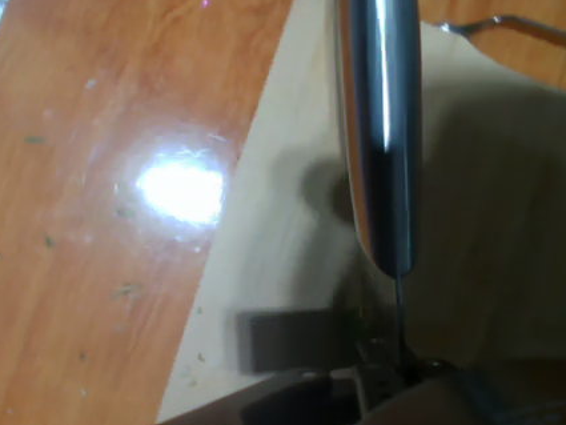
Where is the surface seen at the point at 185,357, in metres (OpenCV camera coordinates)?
(-0.044, 0.065, 0.270)

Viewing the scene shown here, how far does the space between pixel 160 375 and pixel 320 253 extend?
96mm

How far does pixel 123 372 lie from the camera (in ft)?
0.934

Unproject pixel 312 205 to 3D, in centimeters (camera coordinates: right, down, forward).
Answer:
(1.3, -0.3, 27.3)

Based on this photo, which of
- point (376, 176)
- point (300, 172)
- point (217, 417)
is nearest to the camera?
point (217, 417)

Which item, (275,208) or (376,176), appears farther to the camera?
(275,208)

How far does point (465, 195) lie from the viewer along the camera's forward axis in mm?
276

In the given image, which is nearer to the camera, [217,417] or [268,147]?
[217,417]

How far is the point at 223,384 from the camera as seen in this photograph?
271mm

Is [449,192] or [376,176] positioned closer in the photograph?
[376,176]

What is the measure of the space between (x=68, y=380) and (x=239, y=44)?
0.177 metres

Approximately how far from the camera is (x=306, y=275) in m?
0.272

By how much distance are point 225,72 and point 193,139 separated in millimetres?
35

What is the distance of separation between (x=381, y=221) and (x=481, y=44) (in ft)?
0.569

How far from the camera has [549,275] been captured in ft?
0.916

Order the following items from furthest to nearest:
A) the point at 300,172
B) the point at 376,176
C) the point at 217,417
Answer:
the point at 300,172 > the point at 376,176 > the point at 217,417

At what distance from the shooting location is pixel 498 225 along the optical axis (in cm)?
27.7

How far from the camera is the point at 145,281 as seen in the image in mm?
284

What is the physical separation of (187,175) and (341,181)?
0.239 ft

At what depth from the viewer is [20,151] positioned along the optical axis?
0.917ft

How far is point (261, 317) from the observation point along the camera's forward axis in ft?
0.892

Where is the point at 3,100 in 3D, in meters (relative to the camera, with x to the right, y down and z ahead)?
(-0.129, -0.052, 0.279)
